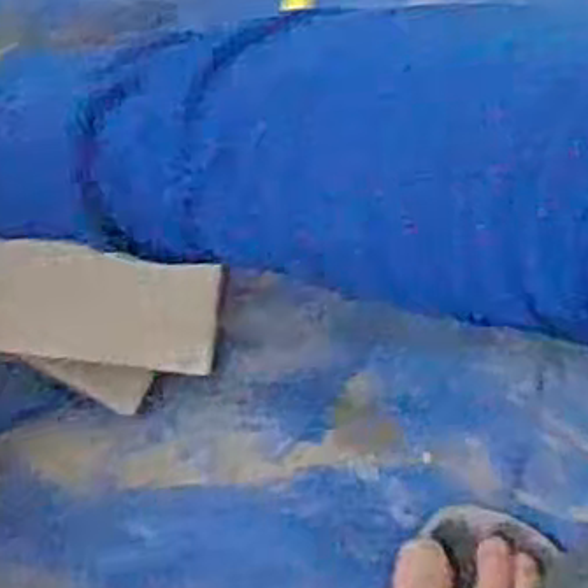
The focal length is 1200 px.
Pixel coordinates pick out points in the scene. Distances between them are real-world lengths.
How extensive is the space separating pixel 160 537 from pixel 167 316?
0.125m

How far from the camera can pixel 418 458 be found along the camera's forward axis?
0.679 metres

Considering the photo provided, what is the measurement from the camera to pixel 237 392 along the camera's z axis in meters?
0.667

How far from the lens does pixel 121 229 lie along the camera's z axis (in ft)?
2.107

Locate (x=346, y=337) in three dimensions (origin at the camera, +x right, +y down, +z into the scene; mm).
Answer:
(29, 25, 677)

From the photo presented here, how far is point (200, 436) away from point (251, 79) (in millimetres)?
204

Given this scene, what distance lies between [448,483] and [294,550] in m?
0.094

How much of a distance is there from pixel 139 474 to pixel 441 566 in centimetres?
17.3

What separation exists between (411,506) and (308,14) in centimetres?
28.7

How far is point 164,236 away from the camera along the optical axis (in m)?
0.652

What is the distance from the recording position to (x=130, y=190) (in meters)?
0.650

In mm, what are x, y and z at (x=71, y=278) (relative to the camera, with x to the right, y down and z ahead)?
(-122, -9, 647)

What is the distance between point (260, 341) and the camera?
66.8cm

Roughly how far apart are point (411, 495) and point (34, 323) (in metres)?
0.231

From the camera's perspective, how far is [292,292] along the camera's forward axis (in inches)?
26.40

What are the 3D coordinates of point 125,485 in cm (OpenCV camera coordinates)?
(-9.4, 10.7, 65.9)

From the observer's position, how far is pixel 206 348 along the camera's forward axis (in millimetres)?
656

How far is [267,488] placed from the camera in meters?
0.672
